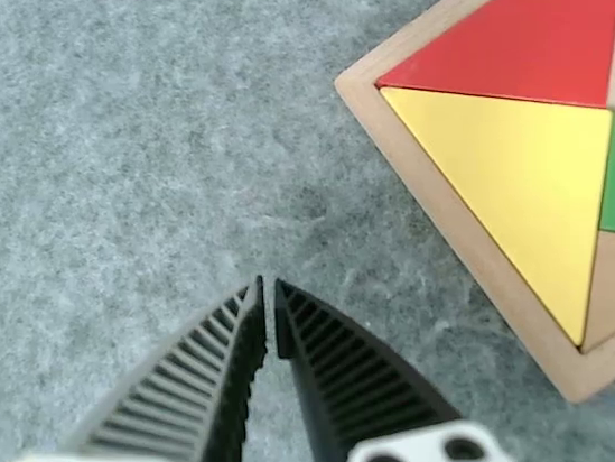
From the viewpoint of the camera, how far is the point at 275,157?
0.179 meters

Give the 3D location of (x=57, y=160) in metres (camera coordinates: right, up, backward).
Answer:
(-0.097, 0.027, -0.200)

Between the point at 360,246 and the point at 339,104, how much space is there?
51 millimetres

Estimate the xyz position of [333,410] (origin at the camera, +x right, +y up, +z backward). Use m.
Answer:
(0.004, -0.031, -0.087)

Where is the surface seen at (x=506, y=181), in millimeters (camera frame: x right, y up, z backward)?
(60, 15, -152)

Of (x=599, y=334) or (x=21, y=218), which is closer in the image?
(x=599, y=334)

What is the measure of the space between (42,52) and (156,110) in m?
0.062

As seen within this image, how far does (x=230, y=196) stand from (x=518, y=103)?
0.325 feet

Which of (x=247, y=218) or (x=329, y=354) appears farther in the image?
(x=247, y=218)

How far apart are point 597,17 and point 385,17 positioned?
2.64 inches

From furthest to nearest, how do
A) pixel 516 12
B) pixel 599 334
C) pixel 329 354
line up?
pixel 516 12, pixel 599 334, pixel 329 354

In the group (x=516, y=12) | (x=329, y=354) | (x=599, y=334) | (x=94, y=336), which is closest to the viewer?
(x=329, y=354)

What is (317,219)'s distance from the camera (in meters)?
0.171

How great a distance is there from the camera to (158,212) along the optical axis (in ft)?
0.609

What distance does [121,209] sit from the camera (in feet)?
0.621

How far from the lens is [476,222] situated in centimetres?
15.2

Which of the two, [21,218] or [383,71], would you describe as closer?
[383,71]

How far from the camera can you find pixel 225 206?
18.0cm

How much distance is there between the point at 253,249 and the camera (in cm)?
17.4

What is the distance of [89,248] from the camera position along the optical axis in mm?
190

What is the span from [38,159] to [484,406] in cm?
18.5

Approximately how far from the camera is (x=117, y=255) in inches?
7.33
